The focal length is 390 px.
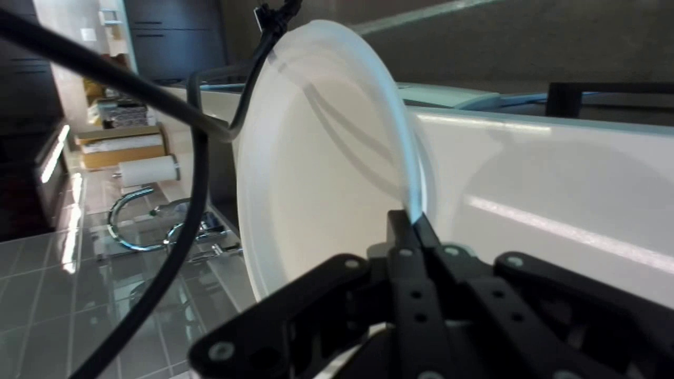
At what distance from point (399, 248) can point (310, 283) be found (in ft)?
0.121

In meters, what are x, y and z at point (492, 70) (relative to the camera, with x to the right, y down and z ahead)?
(0.637, -0.511, 1.610)

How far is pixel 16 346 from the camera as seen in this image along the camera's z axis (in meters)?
1.058

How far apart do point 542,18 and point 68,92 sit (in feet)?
11.448

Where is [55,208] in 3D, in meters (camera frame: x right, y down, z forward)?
(-1.526, 0.085, 2.077)

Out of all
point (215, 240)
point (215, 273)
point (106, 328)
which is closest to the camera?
point (106, 328)

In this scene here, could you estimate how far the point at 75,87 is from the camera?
3.224 meters

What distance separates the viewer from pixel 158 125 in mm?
2609

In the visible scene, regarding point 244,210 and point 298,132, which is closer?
point 298,132

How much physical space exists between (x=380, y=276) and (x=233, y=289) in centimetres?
116.9

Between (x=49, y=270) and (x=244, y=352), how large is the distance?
1.771 m

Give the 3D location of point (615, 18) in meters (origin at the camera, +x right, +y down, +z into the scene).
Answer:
(0.852, -0.539, 1.196)

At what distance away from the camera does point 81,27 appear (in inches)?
125.96

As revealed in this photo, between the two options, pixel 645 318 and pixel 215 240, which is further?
pixel 215 240

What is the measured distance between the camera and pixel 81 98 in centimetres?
326.1

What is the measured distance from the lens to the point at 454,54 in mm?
1742

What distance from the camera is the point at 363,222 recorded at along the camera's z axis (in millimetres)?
216

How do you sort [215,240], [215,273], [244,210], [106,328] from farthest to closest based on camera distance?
[215,240]
[215,273]
[106,328]
[244,210]

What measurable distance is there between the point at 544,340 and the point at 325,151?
16.1 cm

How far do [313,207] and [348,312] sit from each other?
0.127 metres

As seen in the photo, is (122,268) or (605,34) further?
(122,268)

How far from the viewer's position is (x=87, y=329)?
110.3cm

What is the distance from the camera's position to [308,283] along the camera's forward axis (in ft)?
0.364
